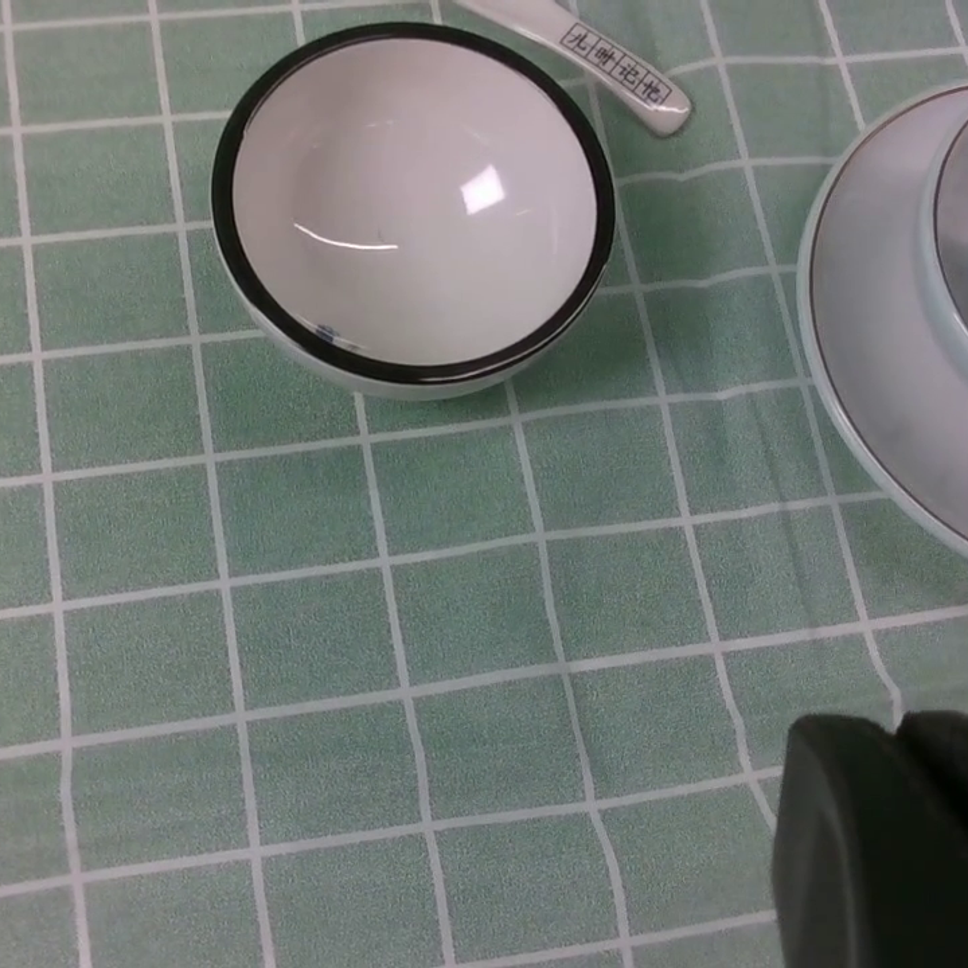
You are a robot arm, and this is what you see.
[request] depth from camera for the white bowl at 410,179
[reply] 36.9 cm
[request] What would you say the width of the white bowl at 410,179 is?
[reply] 11.2 cm
